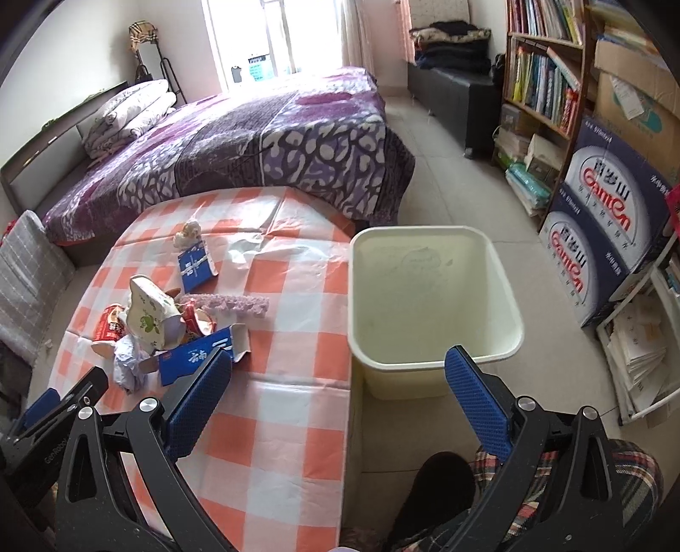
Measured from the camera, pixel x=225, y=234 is 42.6 centimetres away.
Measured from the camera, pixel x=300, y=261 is 37.6 centimetres away.
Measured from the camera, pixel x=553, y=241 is 61.0 centimetres away.
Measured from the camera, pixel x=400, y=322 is 52.2 centimetres away.
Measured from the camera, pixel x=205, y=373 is 8.4 centimetres away.
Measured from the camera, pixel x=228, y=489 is 18.6 centimetres away.
